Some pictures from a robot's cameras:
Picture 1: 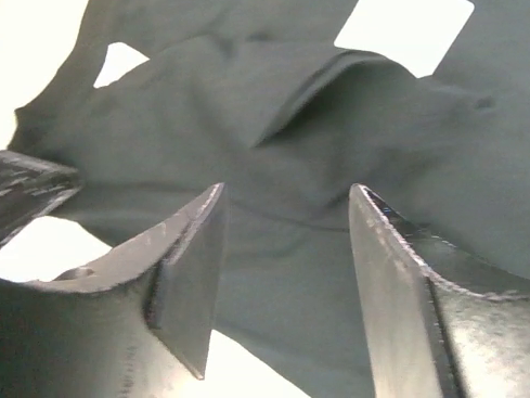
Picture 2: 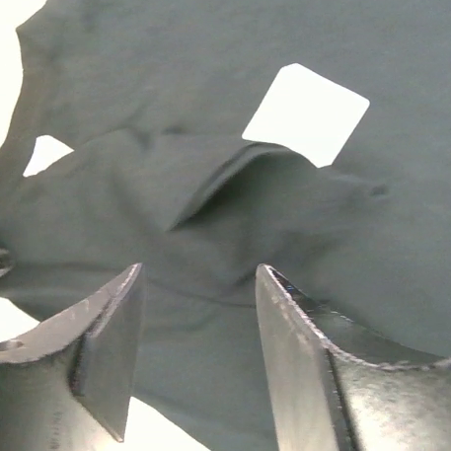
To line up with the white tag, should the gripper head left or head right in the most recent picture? right
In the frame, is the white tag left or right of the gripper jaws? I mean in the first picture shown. right
